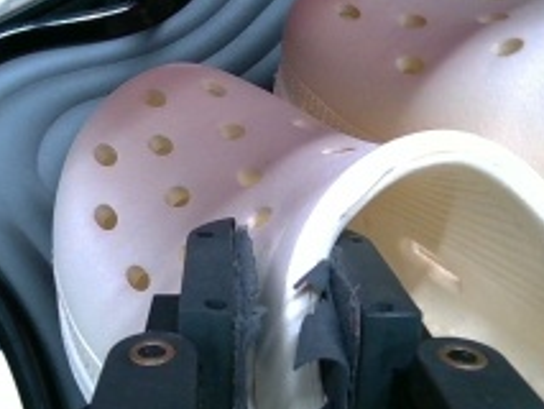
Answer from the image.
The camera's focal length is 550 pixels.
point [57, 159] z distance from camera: 235 mm.
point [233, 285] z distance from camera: 82 mm.
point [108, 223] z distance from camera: 140 mm.
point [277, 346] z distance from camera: 81 mm.
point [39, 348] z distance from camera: 195 mm.
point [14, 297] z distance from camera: 204 mm.
